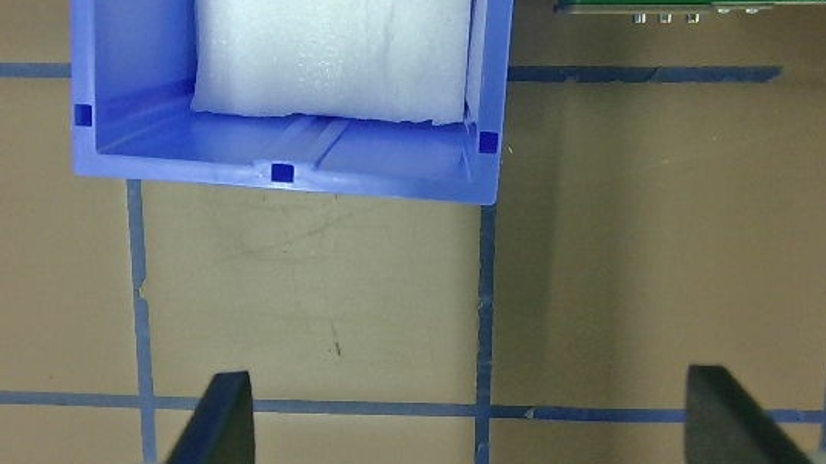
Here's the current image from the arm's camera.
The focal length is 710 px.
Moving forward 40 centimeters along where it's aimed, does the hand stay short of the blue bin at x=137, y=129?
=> no
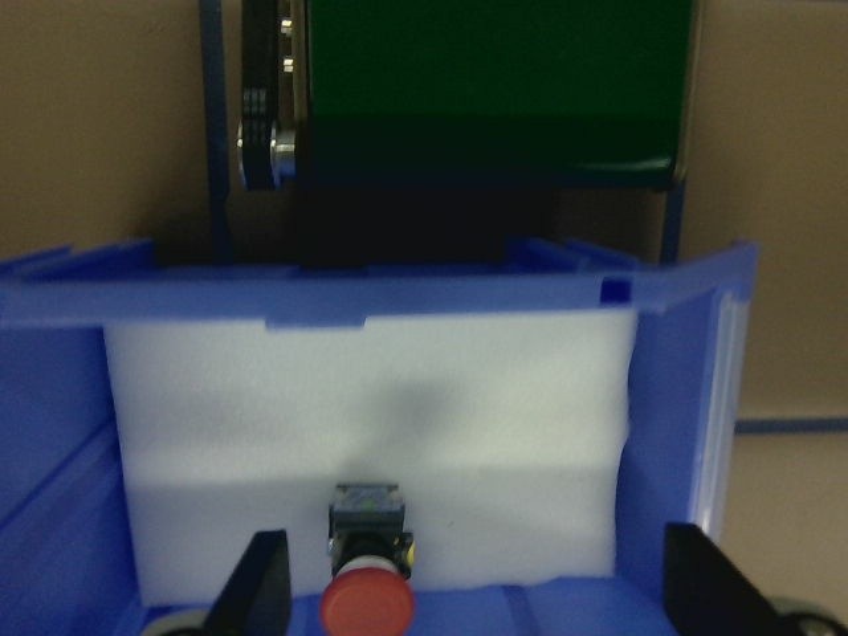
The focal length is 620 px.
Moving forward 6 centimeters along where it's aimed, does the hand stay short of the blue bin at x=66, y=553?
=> yes
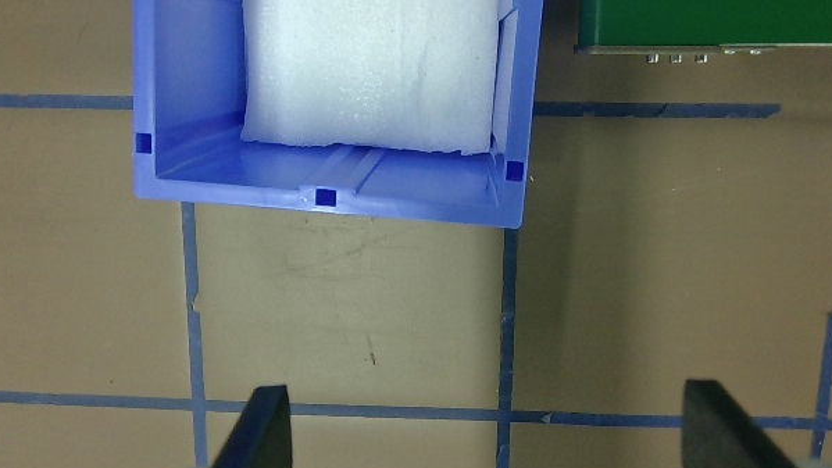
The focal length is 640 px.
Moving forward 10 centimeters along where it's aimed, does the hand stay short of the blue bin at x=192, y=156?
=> yes
